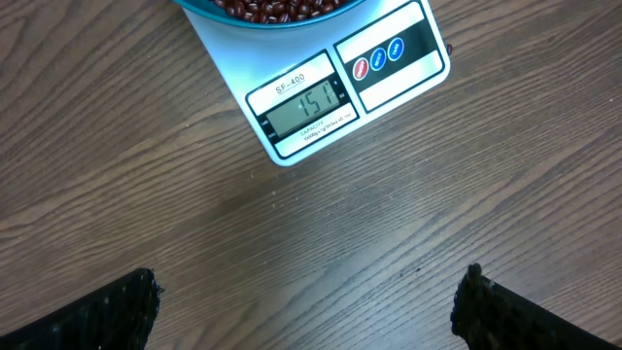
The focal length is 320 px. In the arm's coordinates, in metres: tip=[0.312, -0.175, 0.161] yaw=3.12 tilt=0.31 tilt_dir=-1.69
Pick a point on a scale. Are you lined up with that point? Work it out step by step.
Scale: at (339, 87)
Where the gripper would land: (305, 186)
Gap right in the picture ≈ 0.024 m
Gap up in the picture ≈ 0.078 m
Picture right, in the arm's axes = (cos(yaw), sin(yaw)) = (cos(3.12), sin(3.12)) = (-1.000, 0.022)
Picture up, in the arm's axes = (-sin(yaw), cos(yaw)) = (-0.022, -1.000)
Move = gap right × picture right + gap up × picture up = 0.024 × (-1.000, 0.022) + 0.078 × (-0.022, -1.000) = (-0.026, -0.077) m
New position = tip + move = (0.312, -0.175) + (-0.026, -0.077) = (0.286, -0.252) m
Distance to move = √((-0.026)² + (-0.077)²) = 0.081 m
Lined up (within 0.02 m)? 0.081 ≥ 0.02, so no
